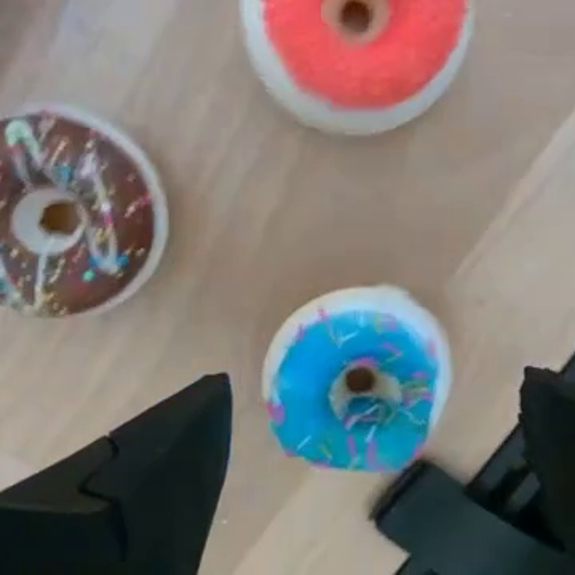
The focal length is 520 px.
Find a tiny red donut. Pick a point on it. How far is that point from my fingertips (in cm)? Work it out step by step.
Where the fingertips would meet: pixel (371, 383), depth ≈ 11.0 cm
Tiny red donut: pixel (363, 74), depth ≈ 11.1 cm
Forward = object depth - fingertip depth = 11.1 - 11.0 = 0.1 cm
Right of the fingertips ≈ -0.2 cm
Down from the fingertips ≈ -6.6 cm
Distance = √(forward² + right² + down²) = √(0.1² + (-0.2)² + (-6.6)²) = 6.6 cm
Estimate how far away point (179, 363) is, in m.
0.15
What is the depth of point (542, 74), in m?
0.13
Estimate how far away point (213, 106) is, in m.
0.13
